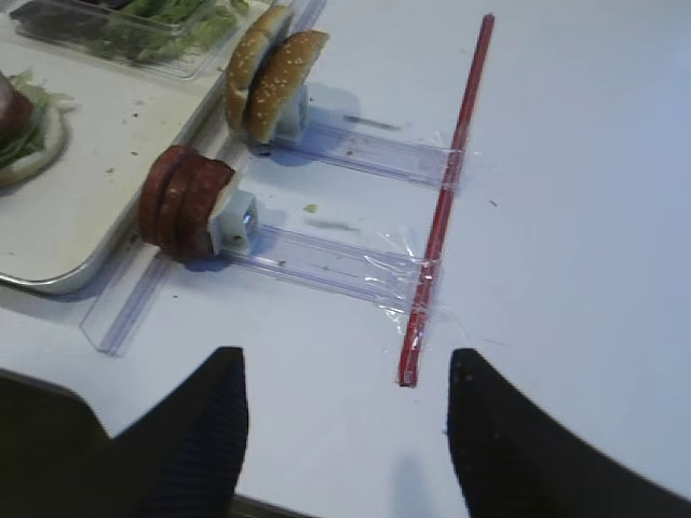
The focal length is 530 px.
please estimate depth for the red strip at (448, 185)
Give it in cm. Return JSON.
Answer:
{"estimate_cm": 39.3}
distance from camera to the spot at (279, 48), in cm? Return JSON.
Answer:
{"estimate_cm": 34.5}
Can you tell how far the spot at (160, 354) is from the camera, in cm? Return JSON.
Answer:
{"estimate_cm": 30.2}
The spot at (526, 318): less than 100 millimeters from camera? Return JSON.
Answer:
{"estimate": false}
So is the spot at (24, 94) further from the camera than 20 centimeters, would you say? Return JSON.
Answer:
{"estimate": true}
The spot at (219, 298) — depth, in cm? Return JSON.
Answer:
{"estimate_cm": 32.6}
